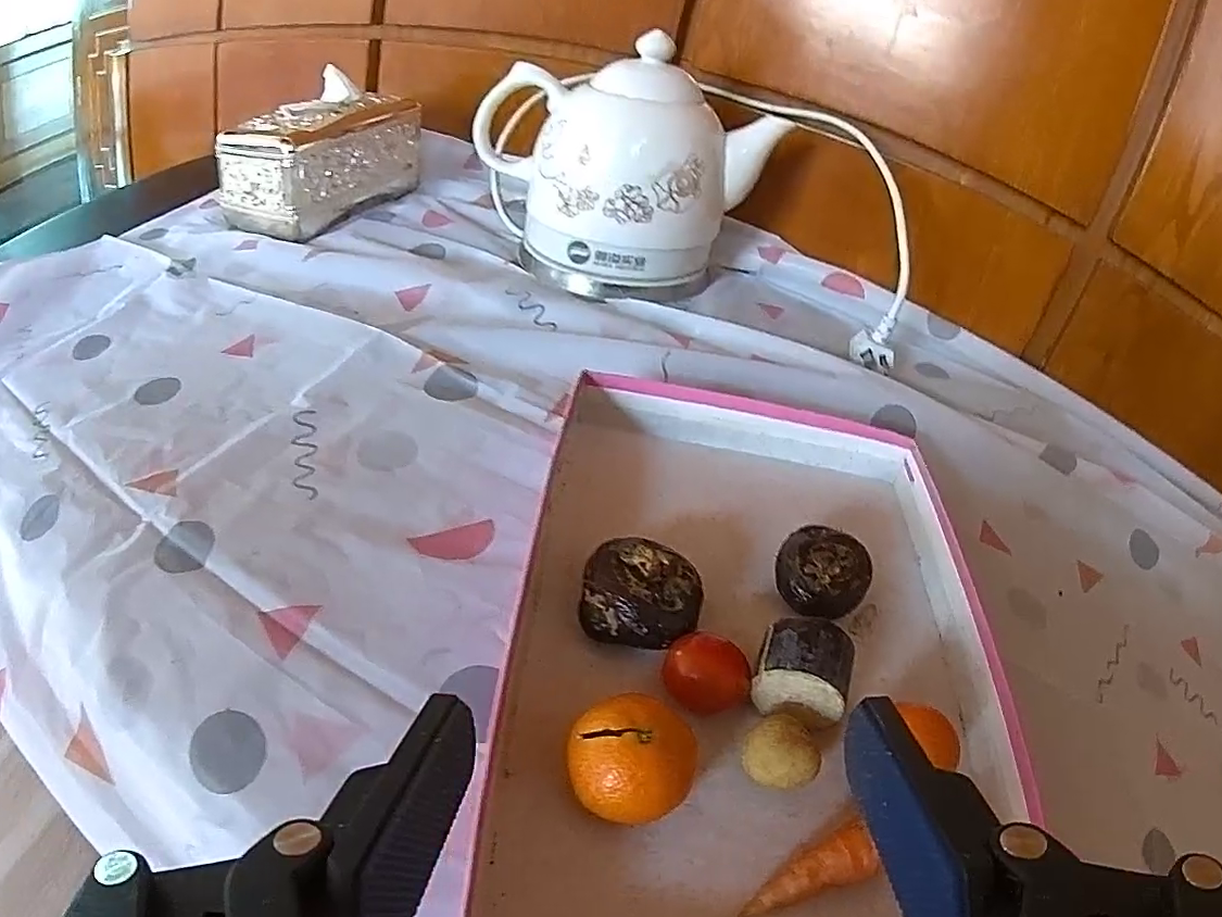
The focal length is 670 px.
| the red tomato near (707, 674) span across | 3.0 centimetres |
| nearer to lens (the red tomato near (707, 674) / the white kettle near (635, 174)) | the red tomato |
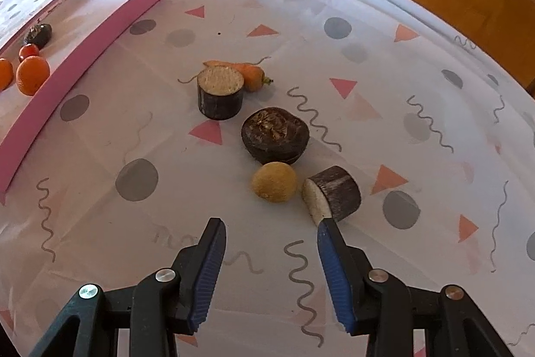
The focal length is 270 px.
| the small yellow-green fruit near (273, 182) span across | 2.8 centimetres |
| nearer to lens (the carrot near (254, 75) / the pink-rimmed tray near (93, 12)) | the carrot |
